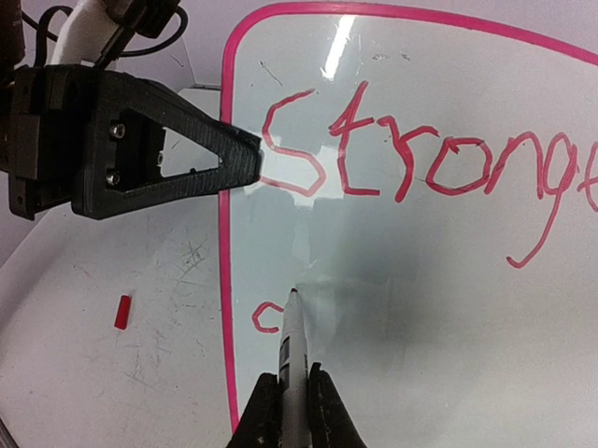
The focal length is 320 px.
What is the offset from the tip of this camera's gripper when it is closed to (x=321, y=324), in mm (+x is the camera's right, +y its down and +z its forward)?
(13, -1, 62)

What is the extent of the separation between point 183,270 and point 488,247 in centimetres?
32.9

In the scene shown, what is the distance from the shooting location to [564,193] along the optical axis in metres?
0.11

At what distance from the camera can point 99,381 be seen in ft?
0.93

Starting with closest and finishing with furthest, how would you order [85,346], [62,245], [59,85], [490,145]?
[59,85], [490,145], [85,346], [62,245]

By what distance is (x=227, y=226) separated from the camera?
0.500 feet

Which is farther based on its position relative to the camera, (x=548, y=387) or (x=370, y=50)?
(x=548, y=387)

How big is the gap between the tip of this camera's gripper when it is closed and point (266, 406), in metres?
0.03

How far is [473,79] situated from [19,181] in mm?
195

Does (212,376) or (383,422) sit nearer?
(383,422)

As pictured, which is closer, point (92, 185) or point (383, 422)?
point (92, 185)

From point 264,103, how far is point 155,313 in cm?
29.1

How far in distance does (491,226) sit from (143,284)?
366 millimetres

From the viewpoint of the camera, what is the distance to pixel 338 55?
12.0cm

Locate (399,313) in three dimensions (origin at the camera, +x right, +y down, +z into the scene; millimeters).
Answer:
(52, 43, 146)

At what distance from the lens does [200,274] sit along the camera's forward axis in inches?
14.28

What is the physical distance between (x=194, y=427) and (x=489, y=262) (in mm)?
280

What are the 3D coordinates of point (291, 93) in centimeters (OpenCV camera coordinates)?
(0.0, -5.5, 12.9)

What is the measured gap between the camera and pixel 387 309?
14.7 cm

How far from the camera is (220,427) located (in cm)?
25.1

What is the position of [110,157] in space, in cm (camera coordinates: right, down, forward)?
(-7.9, -2.9, 12.3)

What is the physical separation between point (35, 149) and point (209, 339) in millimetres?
259

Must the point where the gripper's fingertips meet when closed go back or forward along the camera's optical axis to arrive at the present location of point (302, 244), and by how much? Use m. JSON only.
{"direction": "forward", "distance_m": 0.053}

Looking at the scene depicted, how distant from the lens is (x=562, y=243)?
0.384 feet

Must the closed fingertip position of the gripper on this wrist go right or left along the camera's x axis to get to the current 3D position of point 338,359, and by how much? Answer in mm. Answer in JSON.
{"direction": "right", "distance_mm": 22}

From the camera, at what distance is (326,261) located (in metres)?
0.15

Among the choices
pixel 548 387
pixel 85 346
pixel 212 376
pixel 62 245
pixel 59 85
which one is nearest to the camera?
pixel 59 85
